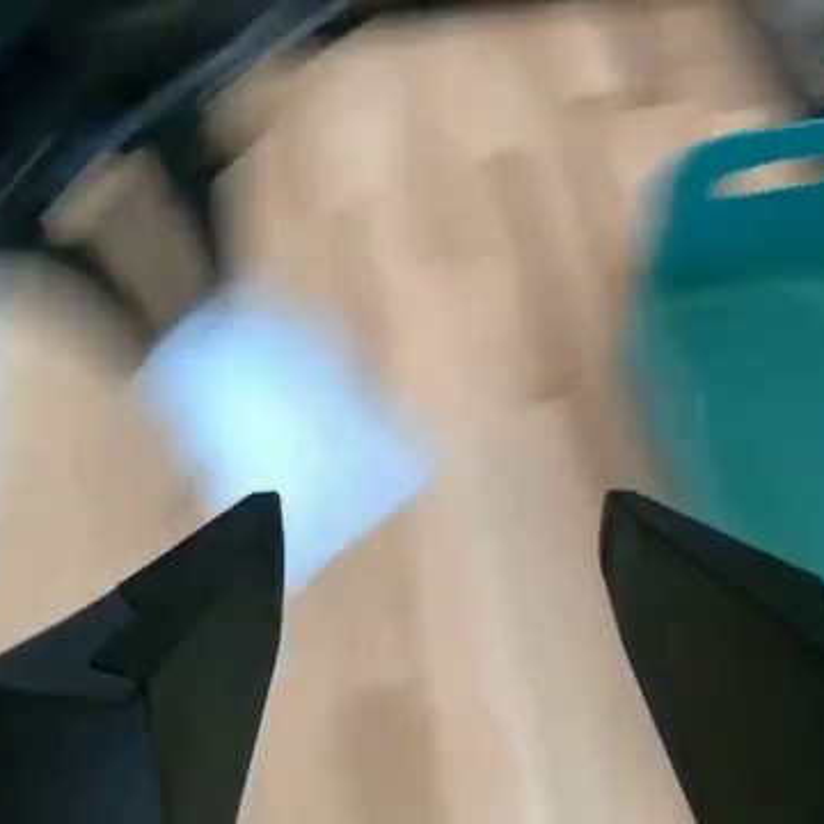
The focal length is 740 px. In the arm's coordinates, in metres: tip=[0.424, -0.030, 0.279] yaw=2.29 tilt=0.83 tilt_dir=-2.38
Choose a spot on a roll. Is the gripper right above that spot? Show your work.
Roll: at (278, 436)
Where the gripper would land: (425, 706)
Offset right in the image ≈ -0.080 m
Offset up in the image ≈ 0.141 m
Image right, in the arm's axes = (cos(yaw), sin(yaw)) = (cos(2.29), sin(2.29)) = (-0.659, 0.752)
Image up, in the arm's axes = (-sin(yaw), cos(yaw)) = (-0.752, -0.659)
Move = offset right · image right + offset up · image up = -0.080 · (-0.659, 0.752) + 0.141 · (-0.752, -0.659) = (-0.053, -0.153) m
Target = tip + move = (0.424, -0.030) + (-0.053, -0.153) = (0.371, -0.183) m
Length of the move = √((-0.053)² + (-0.153)²) = 0.162 m
Lined up (within 0.02 m)? 0.162 ≥ 0.02, so no
